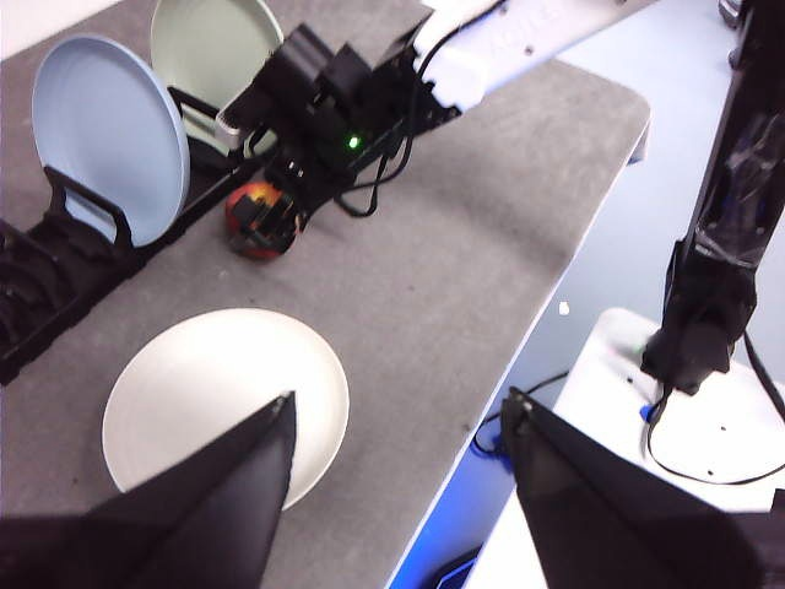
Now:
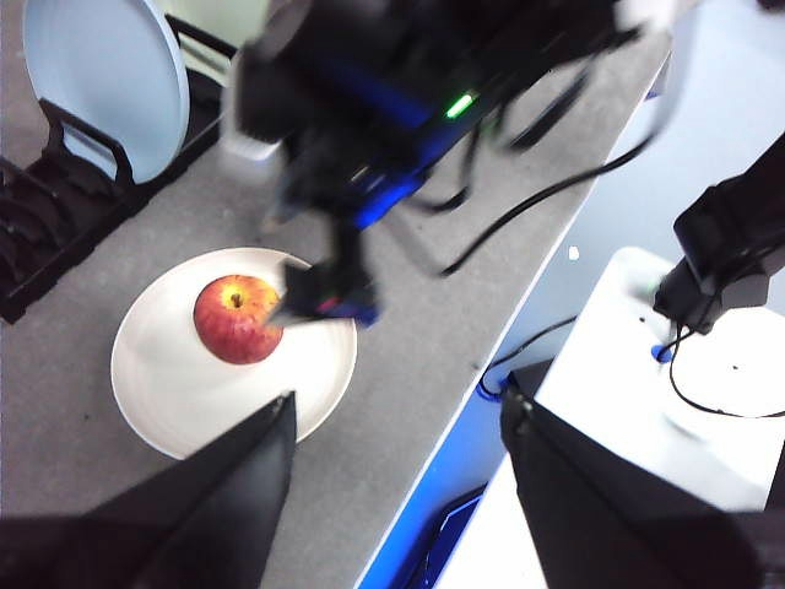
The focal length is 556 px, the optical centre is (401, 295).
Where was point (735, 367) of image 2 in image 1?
[723, 428]
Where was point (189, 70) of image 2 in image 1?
[191, 138]
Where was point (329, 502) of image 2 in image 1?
[319, 570]
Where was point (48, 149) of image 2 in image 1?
[50, 212]
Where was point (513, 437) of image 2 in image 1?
on the gripper
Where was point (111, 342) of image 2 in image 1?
[103, 404]
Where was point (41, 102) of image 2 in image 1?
[45, 168]
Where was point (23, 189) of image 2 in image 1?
[23, 251]
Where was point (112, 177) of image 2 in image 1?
[111, 240]
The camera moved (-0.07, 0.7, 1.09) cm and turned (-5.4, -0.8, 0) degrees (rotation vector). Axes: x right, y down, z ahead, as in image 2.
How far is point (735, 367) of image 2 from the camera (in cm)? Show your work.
Match in image 1: (723, 428)
Lens distortion: small
With the camera's turn undone = (723, 428) rotated by (5.4, 0.8, 0) degrees = (728, 375)
Shift in y = 375 - 367 = 8 px, too small to triangulate
Depth ≈ 51.5 cm
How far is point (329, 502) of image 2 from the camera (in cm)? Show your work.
Match in image 1: (319, 570)
Lens distortion: small
With the camera's turn undone = (319, 570) rotated by (5.4, 0.8, 0) degrees = (330, 507)
Shift in y = 507 - 502 = 5 px, too small to triangulate
Depth ≈ 44.0 cm
